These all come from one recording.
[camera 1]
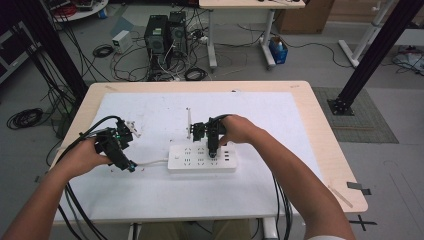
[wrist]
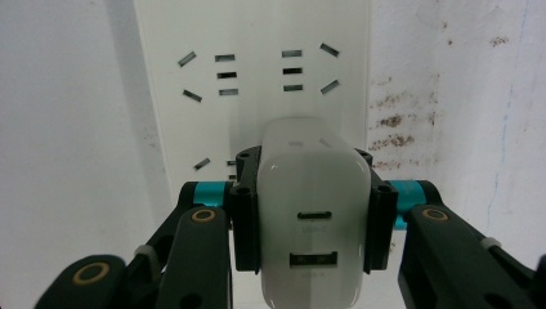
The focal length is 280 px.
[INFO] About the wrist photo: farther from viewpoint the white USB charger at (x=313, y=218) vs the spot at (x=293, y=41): The spot at (x=293, y=41).
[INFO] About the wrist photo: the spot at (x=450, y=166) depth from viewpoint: 0.151 m.
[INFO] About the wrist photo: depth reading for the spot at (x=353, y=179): 0.073 m.
